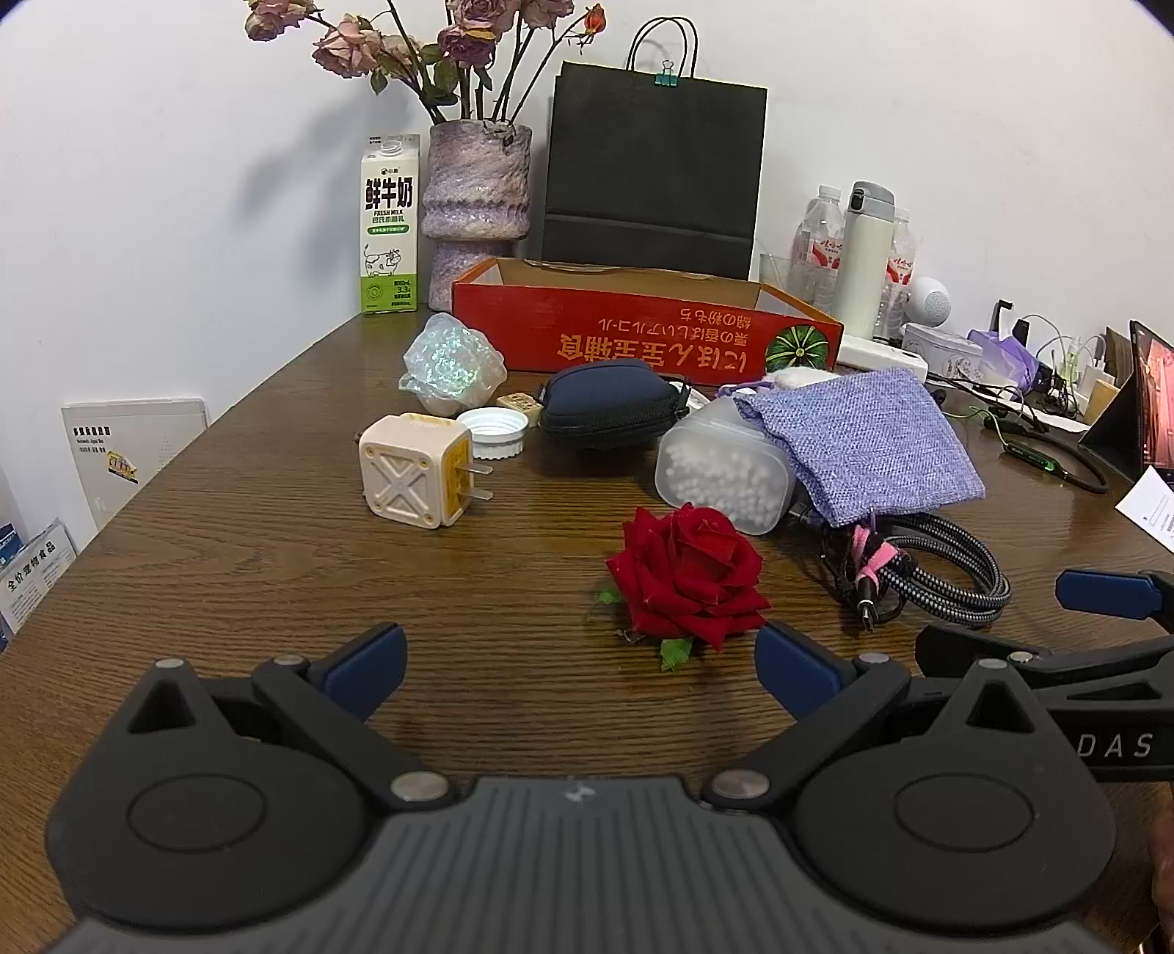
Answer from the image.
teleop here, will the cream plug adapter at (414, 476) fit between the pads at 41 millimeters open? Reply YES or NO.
NO.

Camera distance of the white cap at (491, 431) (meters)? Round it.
Roughly 0.30 meters.

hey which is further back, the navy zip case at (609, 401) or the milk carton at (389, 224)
The milk carton.

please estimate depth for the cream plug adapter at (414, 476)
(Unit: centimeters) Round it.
Roughly 23 centimeters.

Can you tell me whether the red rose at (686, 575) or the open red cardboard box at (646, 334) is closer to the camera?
The red rose.

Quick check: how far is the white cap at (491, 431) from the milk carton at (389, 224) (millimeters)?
Roughly 452 millimeters.

